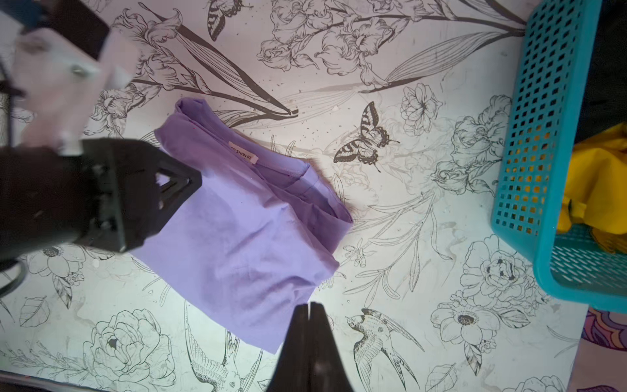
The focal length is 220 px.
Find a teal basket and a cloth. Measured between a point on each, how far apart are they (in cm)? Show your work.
Teal basket: at (547, 75), depth ≈ 24.0 cm
Cloth: at (242, 249), depth ≈ 28.6 cm
Offset across the image ≈ 39.4 cm
Depth offset = 28.6 - 24.0 = 4.6 cm
Straight-line distance = sqrt(offset across the image^2 + depth offset^2) = sqrt(39.4^2 + 4.6^2) = 39.7 cm
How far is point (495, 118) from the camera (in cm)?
30.0
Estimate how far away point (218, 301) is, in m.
0.299
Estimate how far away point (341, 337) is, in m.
0.324
